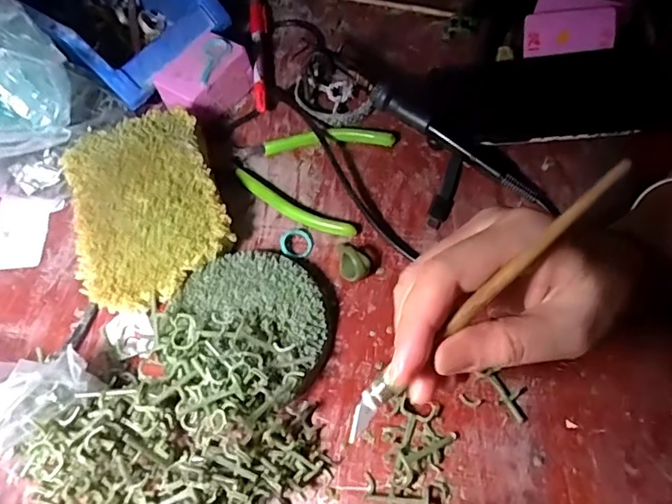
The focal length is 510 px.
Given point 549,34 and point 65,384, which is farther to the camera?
point 549,34

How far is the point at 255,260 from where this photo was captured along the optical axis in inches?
13.59

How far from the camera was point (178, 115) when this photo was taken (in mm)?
385

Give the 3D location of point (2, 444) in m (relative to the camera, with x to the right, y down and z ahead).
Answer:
(-0.162, 0.094, 0.261)

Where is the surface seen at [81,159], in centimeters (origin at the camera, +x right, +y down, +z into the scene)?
(-17.7, -6.5, 37.0)

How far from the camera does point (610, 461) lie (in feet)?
0.923

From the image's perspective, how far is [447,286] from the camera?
0.200 metres

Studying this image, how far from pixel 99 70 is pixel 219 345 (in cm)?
24.1

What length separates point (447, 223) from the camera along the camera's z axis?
369 mm

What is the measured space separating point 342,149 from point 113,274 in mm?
190

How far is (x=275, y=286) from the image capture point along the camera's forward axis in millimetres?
332

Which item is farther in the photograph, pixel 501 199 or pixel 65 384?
pixel 501 199

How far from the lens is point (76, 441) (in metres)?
0.275

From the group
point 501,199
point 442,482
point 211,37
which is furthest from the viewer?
point 211,37

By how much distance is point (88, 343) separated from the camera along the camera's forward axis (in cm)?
35.3

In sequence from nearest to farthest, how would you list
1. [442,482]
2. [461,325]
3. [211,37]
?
[461,325] → [442,482] → [211,37]

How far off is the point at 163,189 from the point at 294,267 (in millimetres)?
103

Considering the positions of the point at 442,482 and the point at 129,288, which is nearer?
the point at 442,482

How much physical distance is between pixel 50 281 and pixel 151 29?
0.253m

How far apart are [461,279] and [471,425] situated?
0.138 meters

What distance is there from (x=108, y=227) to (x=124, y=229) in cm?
1.1

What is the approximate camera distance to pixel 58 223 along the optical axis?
40.5 centimetres

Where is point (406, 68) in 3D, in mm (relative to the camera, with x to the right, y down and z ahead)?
(63, -162, 448)
